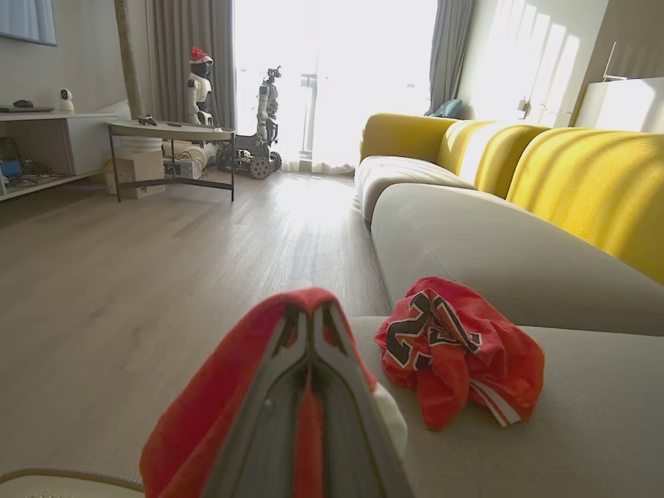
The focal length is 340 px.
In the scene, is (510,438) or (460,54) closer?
(510,438)

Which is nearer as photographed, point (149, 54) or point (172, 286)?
point (172, 286)

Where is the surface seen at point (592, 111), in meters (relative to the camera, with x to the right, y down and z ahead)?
(1.235, -0.656, 1.696)

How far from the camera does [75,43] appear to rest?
2.29m

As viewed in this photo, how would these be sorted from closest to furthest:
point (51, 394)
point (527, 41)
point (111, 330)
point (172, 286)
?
point (51, 394), point (111, 330), point (172, 286), point (527, 41)

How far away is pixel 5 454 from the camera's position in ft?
1.94

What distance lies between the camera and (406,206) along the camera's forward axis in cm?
128.8

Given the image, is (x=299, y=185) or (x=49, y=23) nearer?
(x=49, y=23)

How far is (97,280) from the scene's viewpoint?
1.23 meters

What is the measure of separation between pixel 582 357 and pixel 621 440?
0.14 meters

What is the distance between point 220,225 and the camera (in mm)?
1958

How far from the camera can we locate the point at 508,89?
8.300 feet

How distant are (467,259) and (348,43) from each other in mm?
3512

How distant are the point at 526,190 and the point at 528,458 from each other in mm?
1428

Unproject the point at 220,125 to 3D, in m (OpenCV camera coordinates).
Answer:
(-1.200, -1.332, 3.638)

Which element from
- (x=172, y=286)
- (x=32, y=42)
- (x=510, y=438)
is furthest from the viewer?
(x=32, y=42)

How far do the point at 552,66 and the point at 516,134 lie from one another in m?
0.70

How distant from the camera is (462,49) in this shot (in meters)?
3.50

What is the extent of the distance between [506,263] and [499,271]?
0.06 meters

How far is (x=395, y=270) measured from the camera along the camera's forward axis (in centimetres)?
111.0

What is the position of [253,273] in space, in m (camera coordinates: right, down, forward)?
(-0.330, 0.105, 1.427)

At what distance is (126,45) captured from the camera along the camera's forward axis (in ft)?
7.76

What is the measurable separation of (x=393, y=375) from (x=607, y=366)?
311 mm
